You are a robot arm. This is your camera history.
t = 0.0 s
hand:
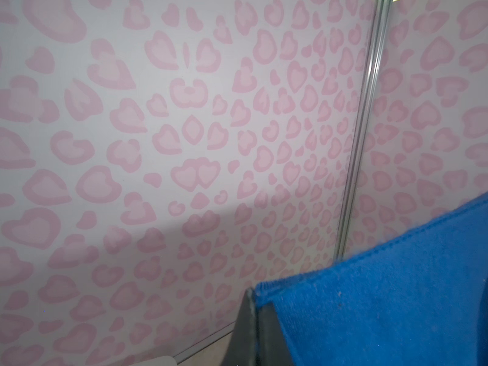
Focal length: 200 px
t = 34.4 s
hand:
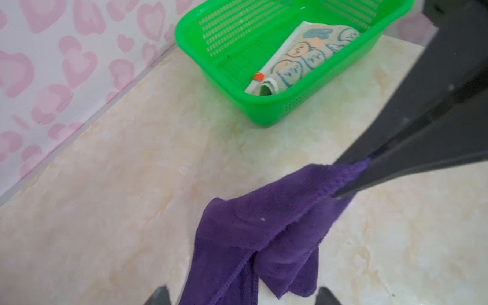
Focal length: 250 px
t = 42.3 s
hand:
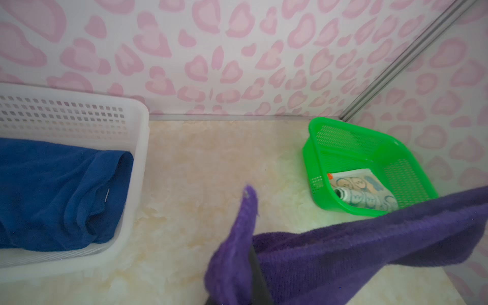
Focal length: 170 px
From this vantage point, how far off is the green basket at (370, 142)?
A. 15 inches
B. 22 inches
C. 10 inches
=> B.
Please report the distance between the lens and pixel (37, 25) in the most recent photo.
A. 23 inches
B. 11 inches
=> B.
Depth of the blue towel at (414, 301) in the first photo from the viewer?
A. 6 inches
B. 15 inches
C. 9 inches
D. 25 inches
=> A.
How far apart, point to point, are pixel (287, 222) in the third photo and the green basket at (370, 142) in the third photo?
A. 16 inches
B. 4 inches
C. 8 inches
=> A.
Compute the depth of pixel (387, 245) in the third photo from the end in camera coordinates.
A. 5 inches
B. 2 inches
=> A.
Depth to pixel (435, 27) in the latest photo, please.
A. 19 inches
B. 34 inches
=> A.
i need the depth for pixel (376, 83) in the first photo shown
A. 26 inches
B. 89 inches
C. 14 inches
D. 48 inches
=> A.
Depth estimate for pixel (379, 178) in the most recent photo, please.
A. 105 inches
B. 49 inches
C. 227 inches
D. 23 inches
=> D.
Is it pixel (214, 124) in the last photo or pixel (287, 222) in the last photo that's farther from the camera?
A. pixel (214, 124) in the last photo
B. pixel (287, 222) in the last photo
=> A.
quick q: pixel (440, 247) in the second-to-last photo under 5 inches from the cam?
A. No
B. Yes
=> A.
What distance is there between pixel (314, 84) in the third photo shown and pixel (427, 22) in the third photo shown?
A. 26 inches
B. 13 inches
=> B.
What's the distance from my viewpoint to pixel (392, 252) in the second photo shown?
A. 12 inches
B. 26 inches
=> A.
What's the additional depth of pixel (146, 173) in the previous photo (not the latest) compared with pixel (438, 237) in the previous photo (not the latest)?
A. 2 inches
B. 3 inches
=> B.
